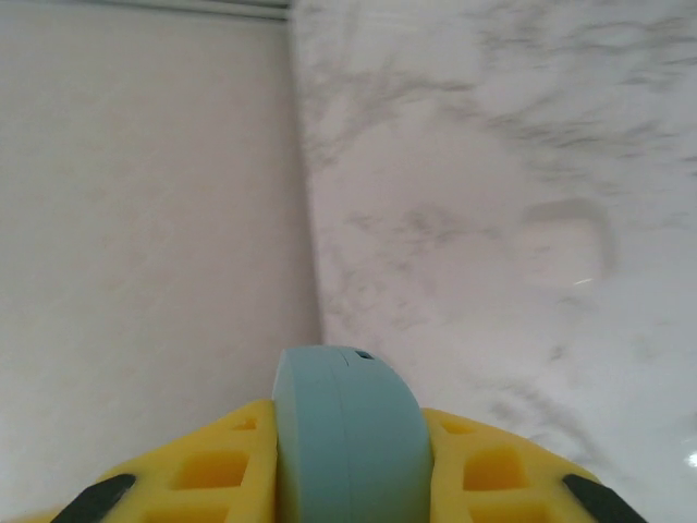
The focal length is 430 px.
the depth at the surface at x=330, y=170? 59.3 cm
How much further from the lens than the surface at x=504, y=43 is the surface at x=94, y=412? 34.1 cm
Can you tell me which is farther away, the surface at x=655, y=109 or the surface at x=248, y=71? the surface at x=248, y=71
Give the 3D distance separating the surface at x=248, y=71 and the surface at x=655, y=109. 63.5 cm
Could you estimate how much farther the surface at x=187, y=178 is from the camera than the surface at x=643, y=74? 46.1 cm
